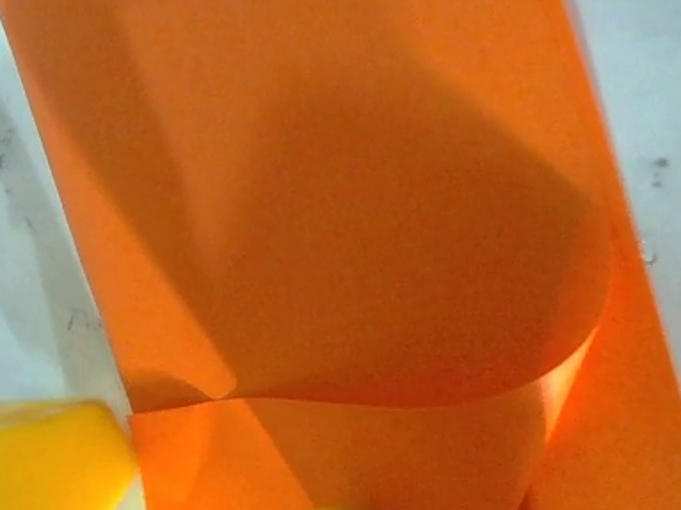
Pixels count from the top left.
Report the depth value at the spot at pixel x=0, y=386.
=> 17.7 cm.
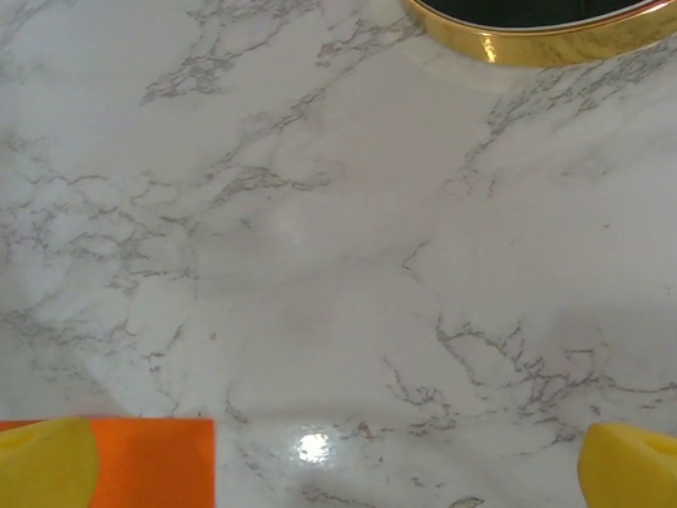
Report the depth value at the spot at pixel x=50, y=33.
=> 34.6 cm.
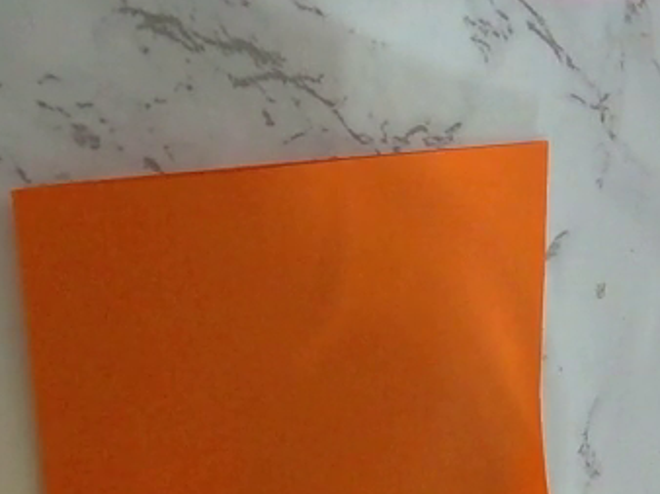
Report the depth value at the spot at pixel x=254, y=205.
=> 9.0 cm.
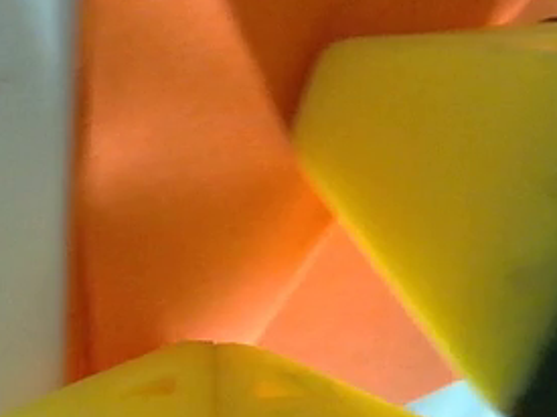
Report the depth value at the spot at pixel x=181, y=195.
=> 8.9 cm.
